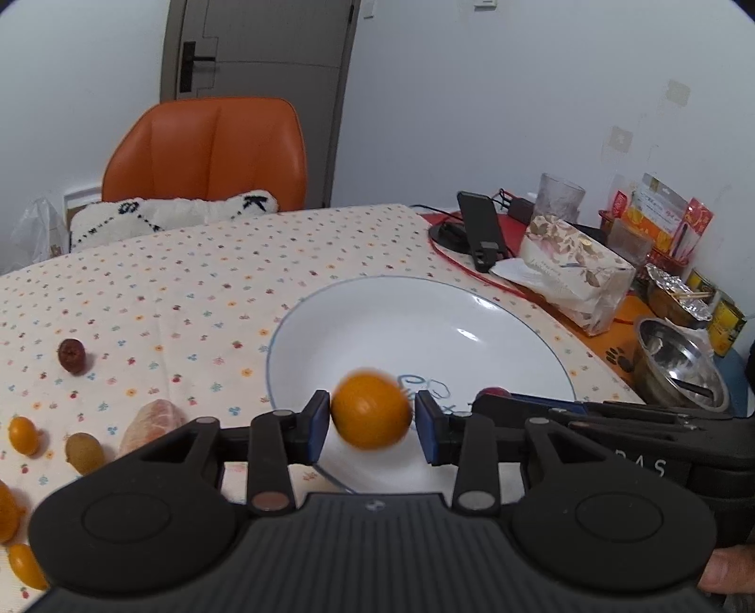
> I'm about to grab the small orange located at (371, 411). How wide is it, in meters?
I'd put it at 0.031 m.
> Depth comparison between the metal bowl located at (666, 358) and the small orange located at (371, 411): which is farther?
The metal bowl is further.
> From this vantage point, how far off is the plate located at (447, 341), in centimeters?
Looks like 27.8 cm.
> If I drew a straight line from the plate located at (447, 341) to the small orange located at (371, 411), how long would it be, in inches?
6.2 in or so.
